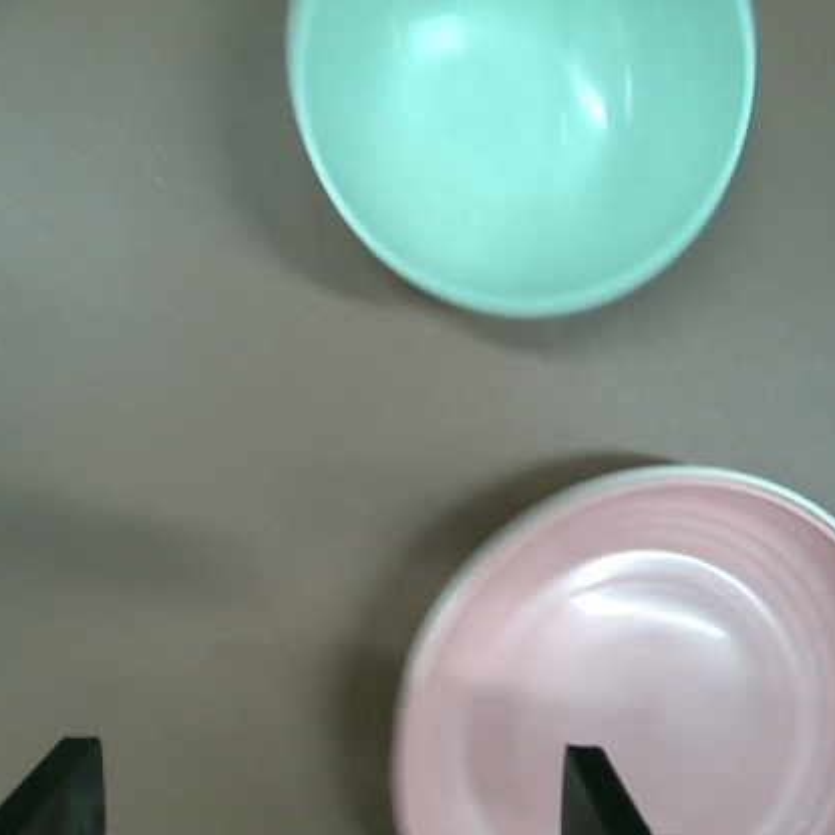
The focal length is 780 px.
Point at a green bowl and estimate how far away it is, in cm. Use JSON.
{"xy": [522, 141], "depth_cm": 26.4}
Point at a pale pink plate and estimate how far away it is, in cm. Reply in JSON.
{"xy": [679, 725], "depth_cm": 29.3}
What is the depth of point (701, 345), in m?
0.290
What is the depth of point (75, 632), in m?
0.284
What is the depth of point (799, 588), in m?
0.282
